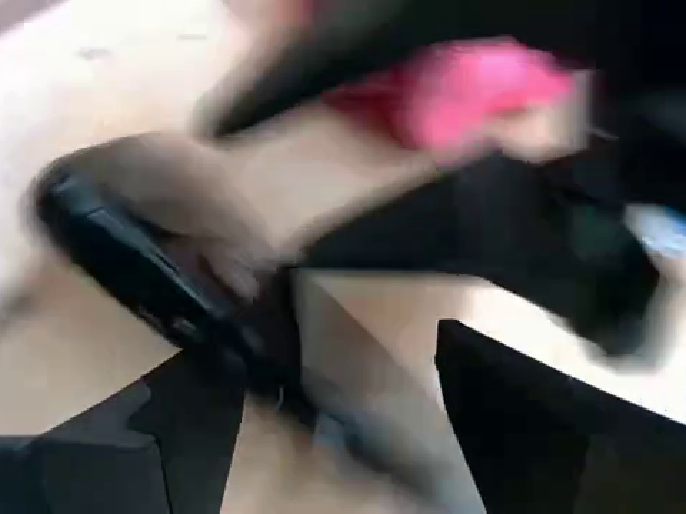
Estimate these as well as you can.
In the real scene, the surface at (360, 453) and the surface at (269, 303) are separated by 65 millimeters, point to point.
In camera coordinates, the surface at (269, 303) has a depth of 139 millimeters.
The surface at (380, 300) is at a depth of 181 millimeters.
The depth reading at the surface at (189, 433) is 65 millimeters.
